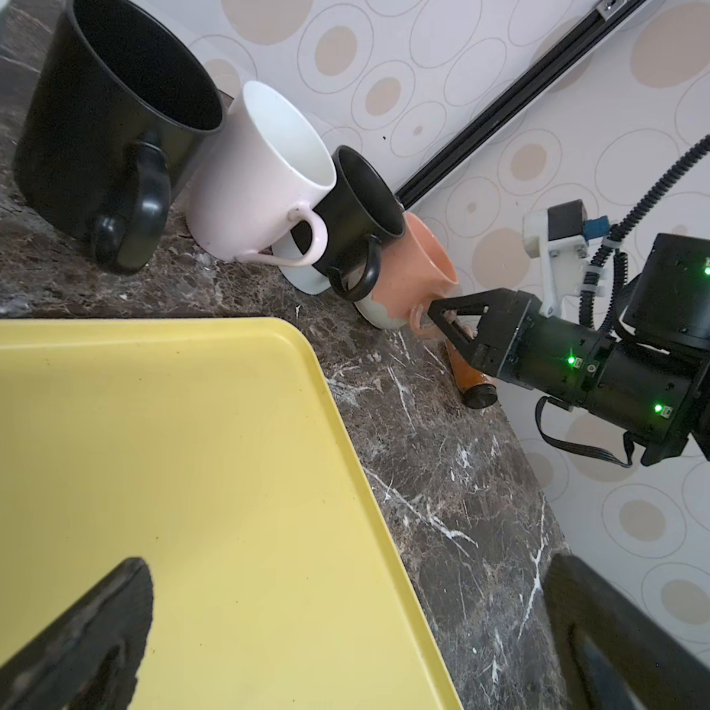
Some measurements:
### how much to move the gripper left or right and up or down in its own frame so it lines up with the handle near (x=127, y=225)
To center the handle near (x=127, y=225) on the tool axis, the gripper moves 10.5 centimeters left and 5.4 centimeters up.

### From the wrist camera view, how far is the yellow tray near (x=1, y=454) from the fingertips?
16.0 centimeters.

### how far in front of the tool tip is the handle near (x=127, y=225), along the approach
Roughly 13.8 centimeters ahead of the tips.

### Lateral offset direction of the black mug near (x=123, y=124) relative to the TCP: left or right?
For the black mug near (x=123, y=124), it's left.

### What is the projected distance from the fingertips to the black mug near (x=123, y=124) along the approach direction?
Estimated 15.4 centimeters.

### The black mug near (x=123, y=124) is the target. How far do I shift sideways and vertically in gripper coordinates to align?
It's 10.4 centimeters left and 9.5 centimeters up in the gripper's frame.

